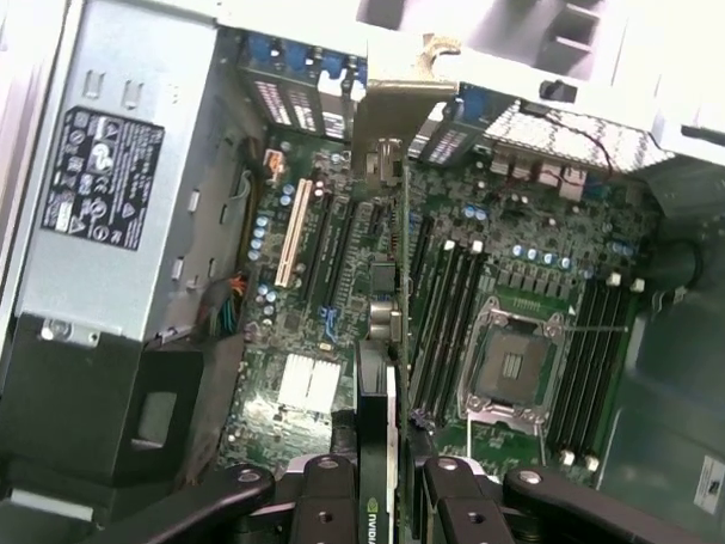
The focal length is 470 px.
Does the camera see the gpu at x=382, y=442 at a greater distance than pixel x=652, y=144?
no

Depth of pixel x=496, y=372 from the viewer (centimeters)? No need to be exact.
38 centimeters

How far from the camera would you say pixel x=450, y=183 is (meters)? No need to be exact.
0.38 meters

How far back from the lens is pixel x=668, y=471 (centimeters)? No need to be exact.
31 centimeters

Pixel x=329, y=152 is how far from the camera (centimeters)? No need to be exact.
38 centimeters

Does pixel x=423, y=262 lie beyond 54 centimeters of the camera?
no

